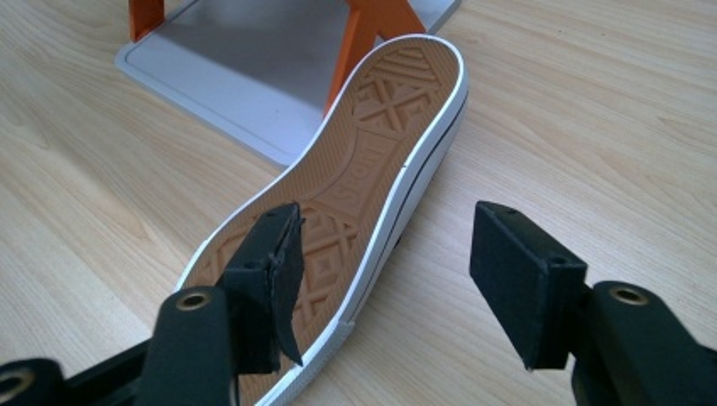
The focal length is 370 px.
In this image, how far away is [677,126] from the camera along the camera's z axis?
0.264 metres

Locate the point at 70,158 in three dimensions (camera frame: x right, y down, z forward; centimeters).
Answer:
(-24.1, -3.7, 30.5)

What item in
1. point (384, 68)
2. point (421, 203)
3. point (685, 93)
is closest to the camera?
point (384, 68)

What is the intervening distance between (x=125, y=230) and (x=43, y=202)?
3.28 inches

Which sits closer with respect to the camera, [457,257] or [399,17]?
[457,257]

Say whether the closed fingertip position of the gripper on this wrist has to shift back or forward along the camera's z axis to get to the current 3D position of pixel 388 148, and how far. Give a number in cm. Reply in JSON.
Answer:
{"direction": "forward", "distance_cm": 8.3}

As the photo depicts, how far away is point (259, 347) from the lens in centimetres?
7.4

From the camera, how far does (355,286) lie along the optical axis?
6.60 inches

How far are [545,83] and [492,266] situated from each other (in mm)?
259

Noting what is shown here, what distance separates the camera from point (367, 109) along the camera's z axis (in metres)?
0.211

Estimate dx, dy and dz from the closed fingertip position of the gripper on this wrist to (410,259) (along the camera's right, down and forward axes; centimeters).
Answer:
(2.4, 3.0, 12.3)

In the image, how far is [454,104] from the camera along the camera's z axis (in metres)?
0.197

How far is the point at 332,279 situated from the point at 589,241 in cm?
16.8

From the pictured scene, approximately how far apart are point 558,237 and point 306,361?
173 mm

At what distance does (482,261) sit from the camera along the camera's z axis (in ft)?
0.320

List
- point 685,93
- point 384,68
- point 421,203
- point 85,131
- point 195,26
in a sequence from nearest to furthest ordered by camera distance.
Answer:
point 384,68 < point 421,203 < point 685,93 < point 85,131 < point 195,26

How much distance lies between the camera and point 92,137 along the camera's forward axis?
12.35 inches

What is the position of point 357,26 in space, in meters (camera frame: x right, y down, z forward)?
(0.000, -0.111, 0.230)

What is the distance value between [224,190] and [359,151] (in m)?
0.127

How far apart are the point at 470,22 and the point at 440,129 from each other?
0.648ft

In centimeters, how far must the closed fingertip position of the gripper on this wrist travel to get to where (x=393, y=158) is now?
8.4

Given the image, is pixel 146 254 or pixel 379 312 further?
pixel 146 254

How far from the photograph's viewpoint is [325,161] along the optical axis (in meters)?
0.202

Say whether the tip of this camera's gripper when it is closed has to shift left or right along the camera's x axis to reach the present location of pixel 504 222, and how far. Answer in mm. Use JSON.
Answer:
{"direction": "right", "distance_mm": 26}

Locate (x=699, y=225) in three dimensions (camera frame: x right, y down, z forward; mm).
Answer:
(213, 14, 228)

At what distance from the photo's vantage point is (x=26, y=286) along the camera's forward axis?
0.252m

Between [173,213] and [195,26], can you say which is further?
[195,26]
